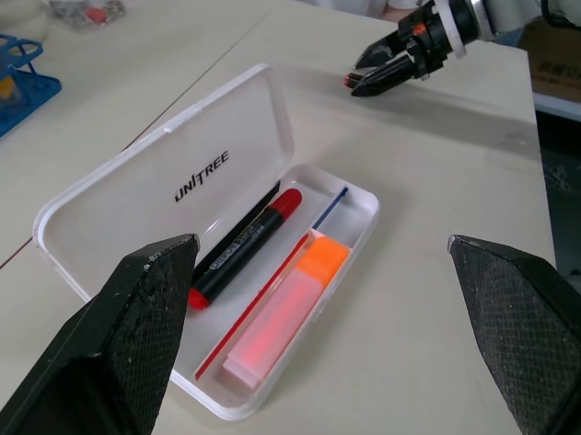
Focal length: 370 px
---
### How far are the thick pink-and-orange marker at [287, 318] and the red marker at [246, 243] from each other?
6.1 centimeters

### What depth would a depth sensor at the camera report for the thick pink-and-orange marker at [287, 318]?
23.4 centimeters

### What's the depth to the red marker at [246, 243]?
26.2 centimeters

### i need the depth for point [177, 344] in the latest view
8.5 centimeters

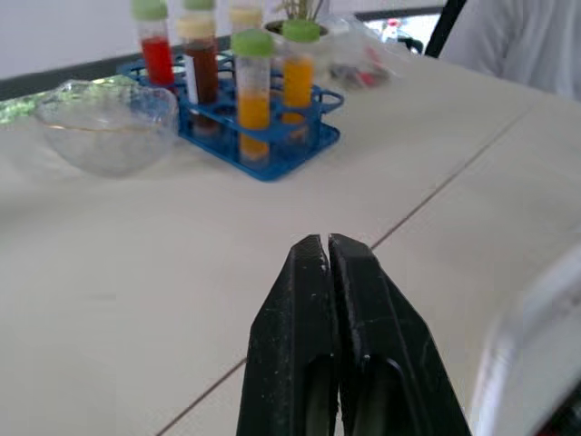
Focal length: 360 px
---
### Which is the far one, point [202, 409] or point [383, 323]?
Point [202, 409]

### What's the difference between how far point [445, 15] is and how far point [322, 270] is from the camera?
74.9 centimeters

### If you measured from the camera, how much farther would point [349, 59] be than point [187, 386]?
33.1 centimeters

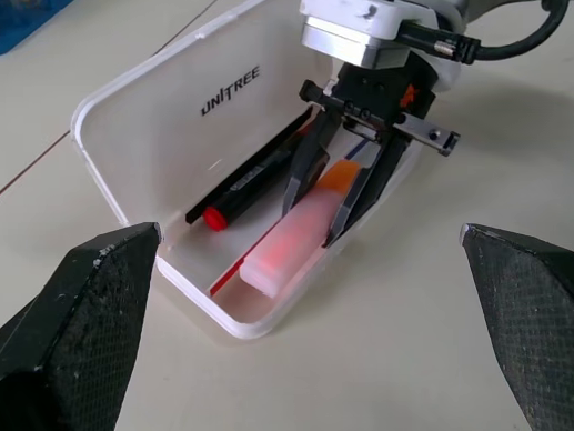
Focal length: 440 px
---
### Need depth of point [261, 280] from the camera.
24.3 centimeters

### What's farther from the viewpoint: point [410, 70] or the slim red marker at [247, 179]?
The slim red marker at [247, 179]

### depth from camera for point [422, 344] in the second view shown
6.2 centimeters

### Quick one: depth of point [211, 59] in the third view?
24.5 centimeters

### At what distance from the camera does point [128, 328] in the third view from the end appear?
6.3 centimeters

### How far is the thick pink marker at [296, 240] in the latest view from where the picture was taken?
25.5 centimeters

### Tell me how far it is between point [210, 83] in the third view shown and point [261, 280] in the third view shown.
11.7 centimeters

